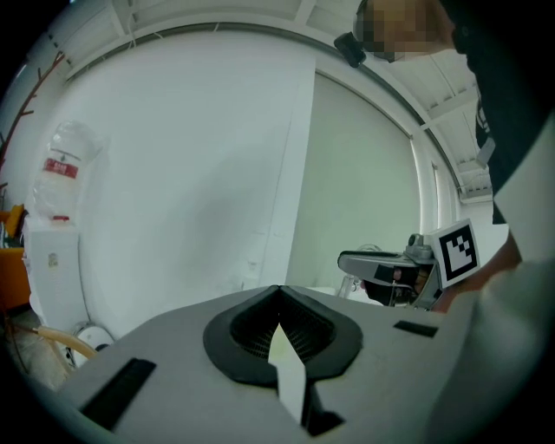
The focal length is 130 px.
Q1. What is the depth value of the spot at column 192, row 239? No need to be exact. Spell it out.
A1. four hundred millimetres

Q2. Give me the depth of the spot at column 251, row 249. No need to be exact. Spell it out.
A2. four hundred forty-six millimetres

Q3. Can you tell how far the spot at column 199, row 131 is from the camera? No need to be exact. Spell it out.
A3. four hundred nineteen millimetres

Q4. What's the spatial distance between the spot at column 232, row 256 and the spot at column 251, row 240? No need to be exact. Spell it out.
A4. eighty-six millimetres

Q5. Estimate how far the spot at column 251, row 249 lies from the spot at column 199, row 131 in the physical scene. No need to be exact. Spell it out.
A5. five hundred sixteen millimetres

